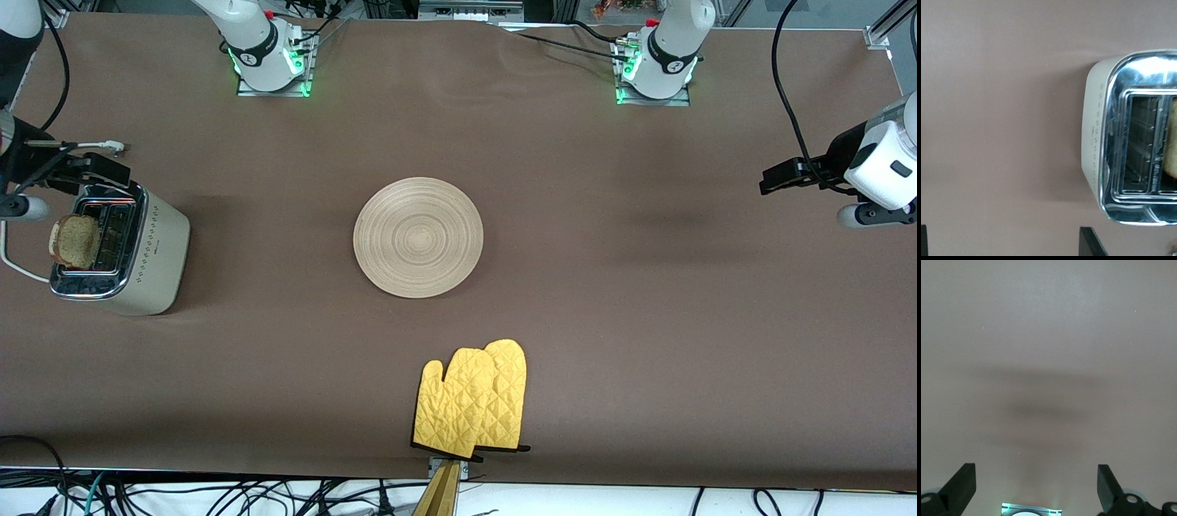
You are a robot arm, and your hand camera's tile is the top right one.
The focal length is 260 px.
Which way in the onboard image, up or down, gets the tool pointing at the toaster at pixel (1116, 144)?
Up, in the image.
Right or left: which way to slide the gripper toward the toaster at pixel (1116, 144)?
The toaster at pixel (1116, 144)? right.
Project the fingertip-to-toaster at pixel (1116, 144) vector onto the approach axis: how long is it?
19 centimetres in the pointing direction.
